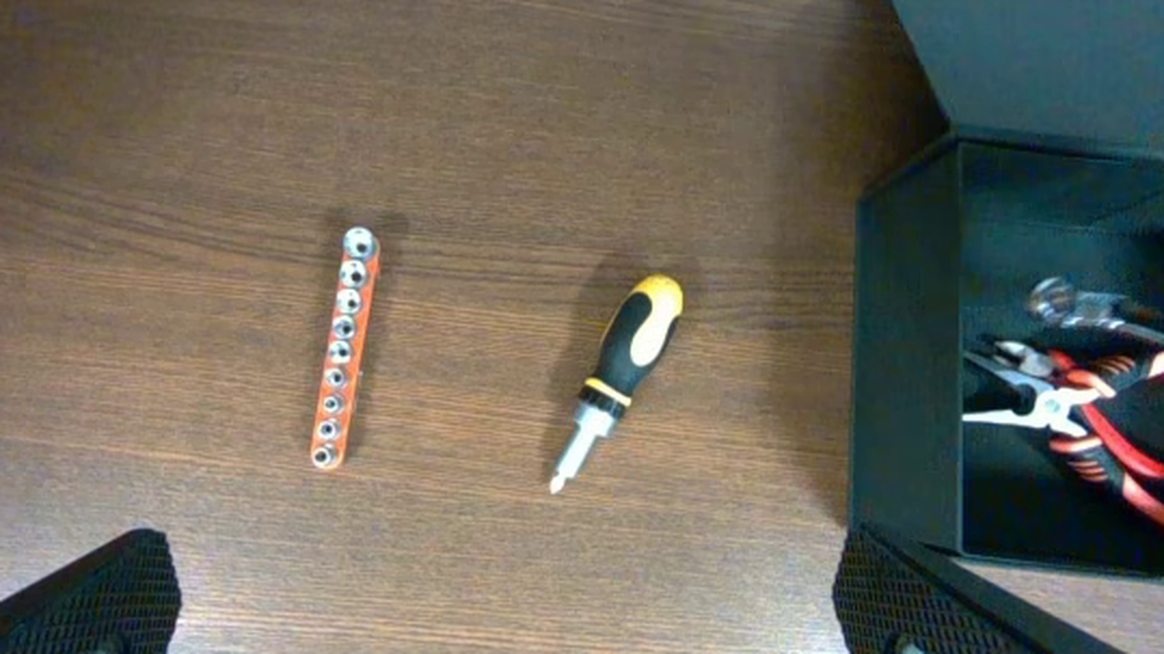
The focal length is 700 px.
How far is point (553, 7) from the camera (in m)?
0.404
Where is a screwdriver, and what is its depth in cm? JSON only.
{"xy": [642, 327], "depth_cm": 33.9}
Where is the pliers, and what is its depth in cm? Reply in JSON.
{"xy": [1044, 376], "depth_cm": 35.9}
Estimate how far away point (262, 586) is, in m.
0.340
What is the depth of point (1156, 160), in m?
0.309
